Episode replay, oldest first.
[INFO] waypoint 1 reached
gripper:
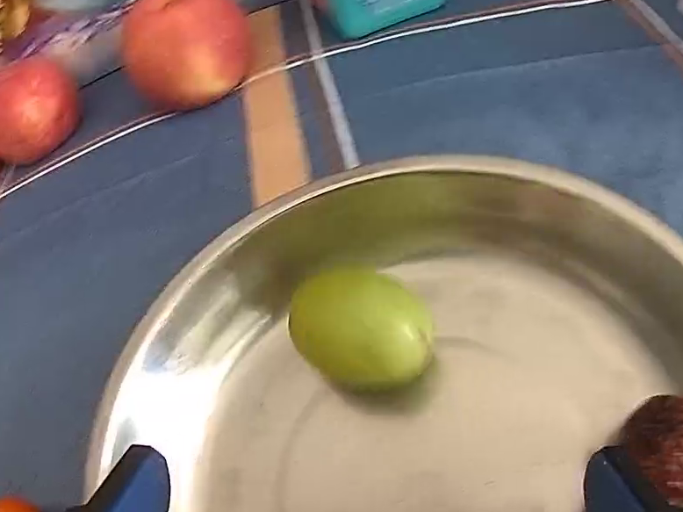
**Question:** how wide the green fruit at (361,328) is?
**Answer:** 51 mm

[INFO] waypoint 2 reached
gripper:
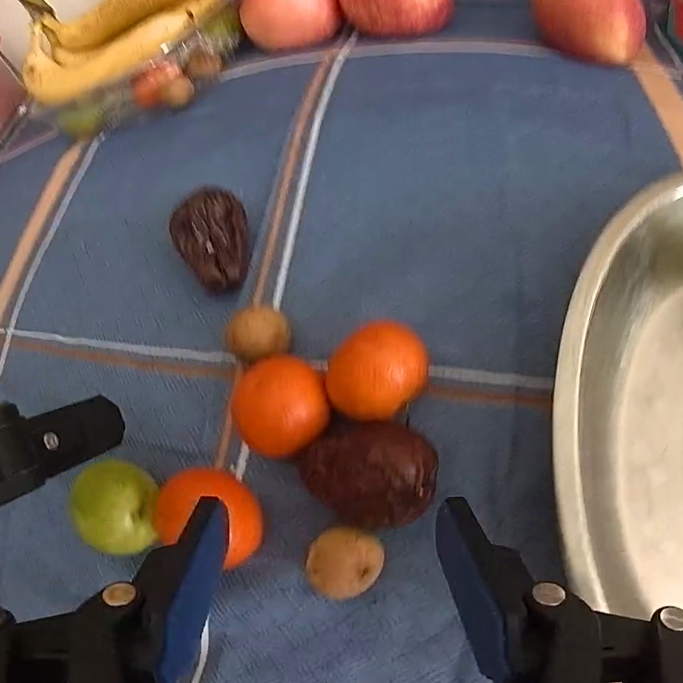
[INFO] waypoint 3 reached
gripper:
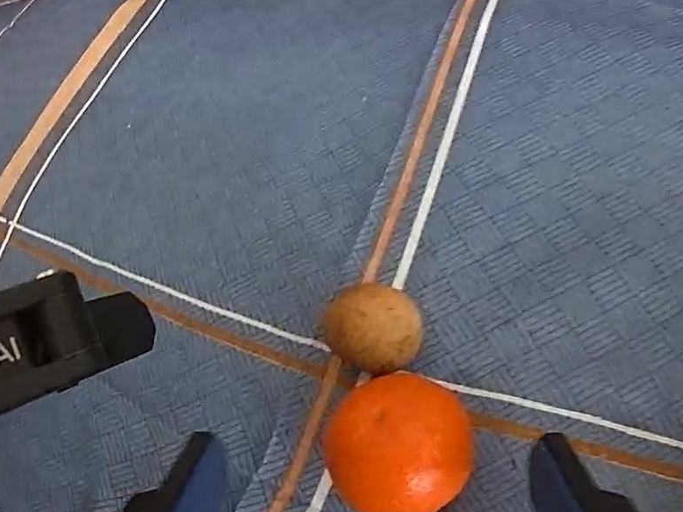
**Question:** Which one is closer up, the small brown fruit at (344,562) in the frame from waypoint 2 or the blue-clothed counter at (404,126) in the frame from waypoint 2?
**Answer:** The small brown fruit

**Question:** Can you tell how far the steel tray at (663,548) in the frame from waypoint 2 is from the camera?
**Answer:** 120 mm

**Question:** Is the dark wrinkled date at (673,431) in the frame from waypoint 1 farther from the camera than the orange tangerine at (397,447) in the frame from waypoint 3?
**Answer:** Yes

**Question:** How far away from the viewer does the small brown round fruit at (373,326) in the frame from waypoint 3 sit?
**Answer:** 137 mm

